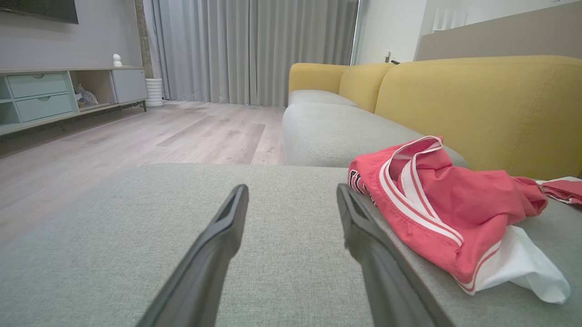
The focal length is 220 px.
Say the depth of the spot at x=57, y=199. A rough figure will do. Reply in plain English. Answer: The spot at x=57, y=199 appears at a camera distance of 3 feet.
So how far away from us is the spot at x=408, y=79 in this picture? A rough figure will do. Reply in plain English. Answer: The range from the camera to the spot at x=408, y=79 is 4 feet.
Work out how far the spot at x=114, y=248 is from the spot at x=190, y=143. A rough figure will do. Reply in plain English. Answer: The distance separating the spot at x=114, y=248 and the spot at x=190, y=143 is roughly 5 feet.
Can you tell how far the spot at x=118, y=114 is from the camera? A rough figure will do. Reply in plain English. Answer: The distance between the lens and the spot at x=118, y=114 is 8 feet.
